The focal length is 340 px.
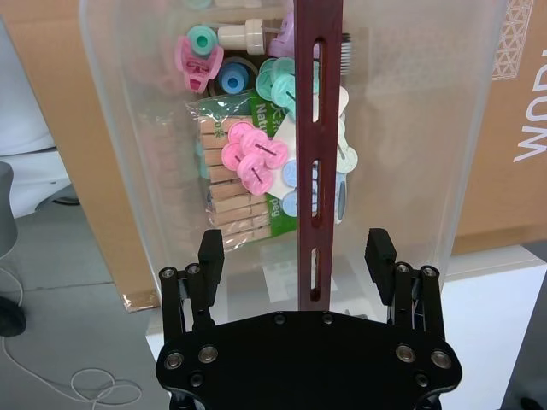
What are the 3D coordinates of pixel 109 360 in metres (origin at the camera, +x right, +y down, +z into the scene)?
(-0.541, 0.516, 1.111)

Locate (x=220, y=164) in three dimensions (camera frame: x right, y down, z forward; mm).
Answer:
(-45, -37, 298)

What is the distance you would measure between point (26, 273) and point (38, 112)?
0.72 m

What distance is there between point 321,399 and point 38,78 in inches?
12.66

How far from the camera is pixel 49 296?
96.9 centimetres

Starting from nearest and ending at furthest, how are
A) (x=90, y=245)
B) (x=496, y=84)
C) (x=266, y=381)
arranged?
1. (x=266, y=381)
2. (x=496, y=84)
3. (x=90, y=245)

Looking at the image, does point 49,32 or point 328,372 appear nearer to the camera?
point 328,372

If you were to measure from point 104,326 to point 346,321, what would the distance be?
112.7 cm

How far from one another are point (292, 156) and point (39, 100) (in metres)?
0.22

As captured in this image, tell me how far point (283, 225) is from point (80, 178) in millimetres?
204

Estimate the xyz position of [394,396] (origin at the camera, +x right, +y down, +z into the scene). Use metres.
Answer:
(0.036, 0.056, 0.098)

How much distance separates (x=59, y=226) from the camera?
34.41 inches

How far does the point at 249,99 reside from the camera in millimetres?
278

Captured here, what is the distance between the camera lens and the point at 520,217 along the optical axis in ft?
1.38

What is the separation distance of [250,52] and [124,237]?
23.0 cm

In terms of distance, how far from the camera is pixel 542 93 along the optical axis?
34.5 centimetres

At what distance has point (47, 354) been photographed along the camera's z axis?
1.07 metres

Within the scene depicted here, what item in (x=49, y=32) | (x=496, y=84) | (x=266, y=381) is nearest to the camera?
(x=266, y=381)

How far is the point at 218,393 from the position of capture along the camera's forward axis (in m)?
0.10

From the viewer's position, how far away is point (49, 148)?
0.45 meters

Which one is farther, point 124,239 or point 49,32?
point 124,239

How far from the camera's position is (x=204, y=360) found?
0.11 metres

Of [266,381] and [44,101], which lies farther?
[44,101]
